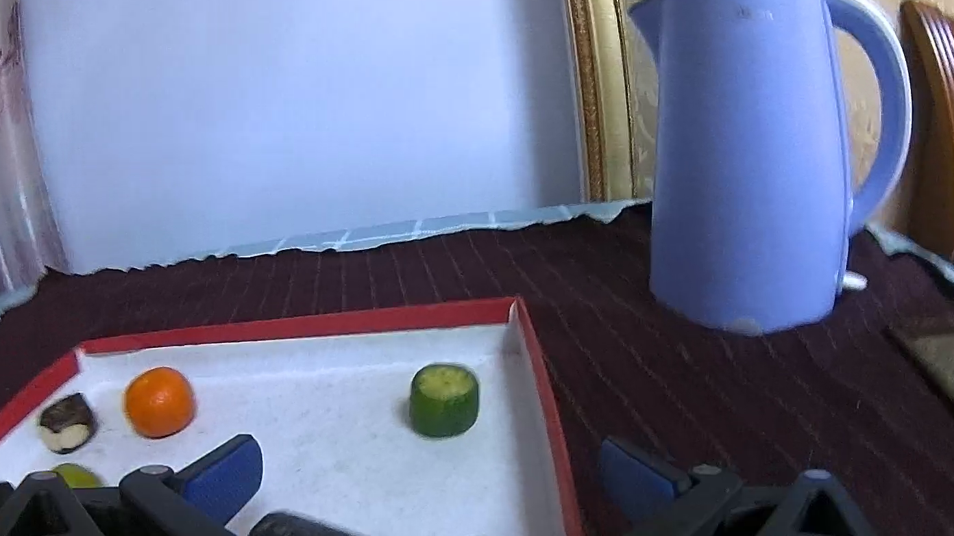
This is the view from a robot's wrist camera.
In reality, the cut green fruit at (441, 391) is 3.0 centimetres wide.
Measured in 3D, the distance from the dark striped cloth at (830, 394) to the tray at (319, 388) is 28.2 centimetres.
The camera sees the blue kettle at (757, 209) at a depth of 25.4 centimetres.
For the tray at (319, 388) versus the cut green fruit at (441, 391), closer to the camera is the cut green fruit.
